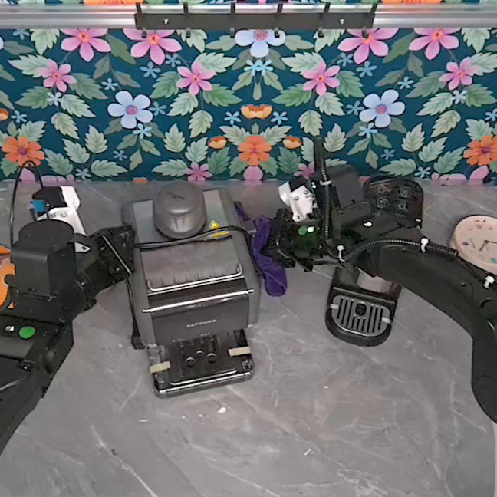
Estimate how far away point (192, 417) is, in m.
0.90
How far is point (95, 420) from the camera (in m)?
0.90
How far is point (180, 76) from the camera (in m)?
1.06
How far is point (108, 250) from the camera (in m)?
0.69
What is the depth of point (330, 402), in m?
0.92
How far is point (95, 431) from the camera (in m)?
0.89
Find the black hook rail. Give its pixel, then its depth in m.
(235, 21), 0.933 m
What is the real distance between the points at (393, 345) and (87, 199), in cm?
69.0
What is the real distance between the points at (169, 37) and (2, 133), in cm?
41.9
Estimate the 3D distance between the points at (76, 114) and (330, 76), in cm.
50.5
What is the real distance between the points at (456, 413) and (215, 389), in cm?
39.2
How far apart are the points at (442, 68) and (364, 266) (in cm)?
53.7
